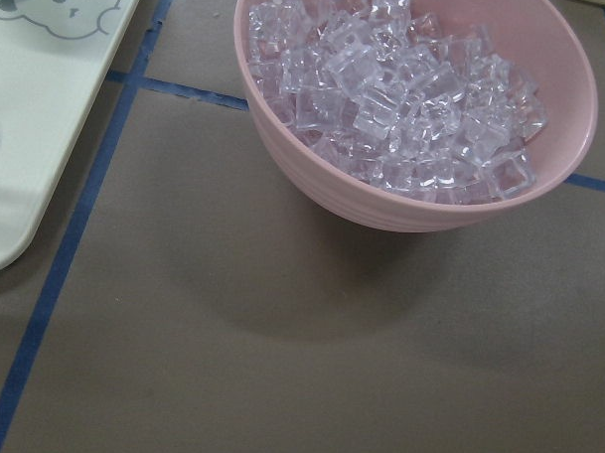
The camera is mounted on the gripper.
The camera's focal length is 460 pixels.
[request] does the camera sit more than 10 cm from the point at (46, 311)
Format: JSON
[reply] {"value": true}
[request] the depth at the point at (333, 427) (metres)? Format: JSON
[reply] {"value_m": 0.253}
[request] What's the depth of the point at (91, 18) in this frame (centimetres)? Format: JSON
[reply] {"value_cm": 34.0}
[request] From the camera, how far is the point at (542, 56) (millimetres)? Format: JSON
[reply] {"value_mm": 293}
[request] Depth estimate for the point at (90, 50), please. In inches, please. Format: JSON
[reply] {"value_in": 12.9}
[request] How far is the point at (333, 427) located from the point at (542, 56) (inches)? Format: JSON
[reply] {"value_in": 10.2}
